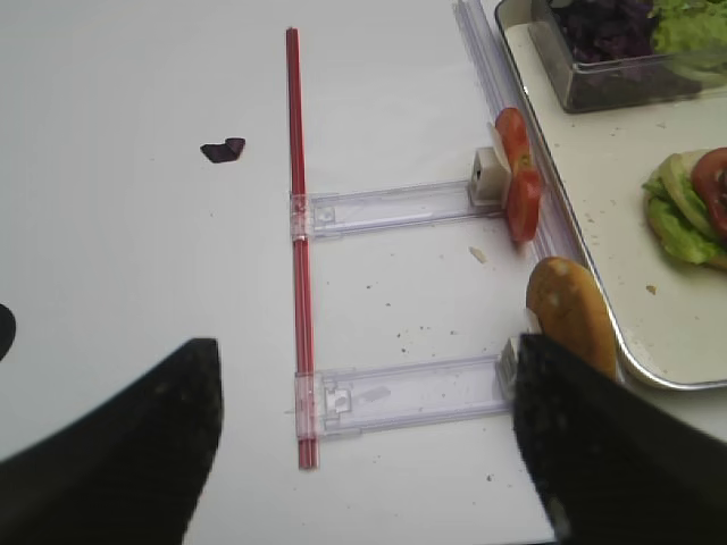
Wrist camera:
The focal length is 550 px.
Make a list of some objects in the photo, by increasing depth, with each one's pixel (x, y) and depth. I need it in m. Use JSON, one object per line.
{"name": "red stick", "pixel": [308, 449], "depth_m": 0.319}
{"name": "clear plastic strip", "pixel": [329, 403], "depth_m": 0.333}
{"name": "white tray", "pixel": [668, 318], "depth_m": 0.346}
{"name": "tomato slice", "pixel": [523, 200], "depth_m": 0.347}
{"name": "green lettuce", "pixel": [678, 237], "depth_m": 0.354}
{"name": "tomato slice", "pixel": [511, 126], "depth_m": 0.367}
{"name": "white plastic block", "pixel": [490, 178], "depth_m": 0.374}
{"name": "green lettuce", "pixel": [674, 173], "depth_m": 0.376}
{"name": "green lettuce", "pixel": [654, 185], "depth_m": 0.384}
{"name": "clear plastic strip", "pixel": [322, 216], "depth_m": 0.411}
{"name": "clear plastic container", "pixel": [578, 86], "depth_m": 0.428}
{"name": "dark purple leaf piece", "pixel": [231, 150], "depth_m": 0.454}
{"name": "purple lettuce", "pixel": [595, 31], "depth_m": 0.477}

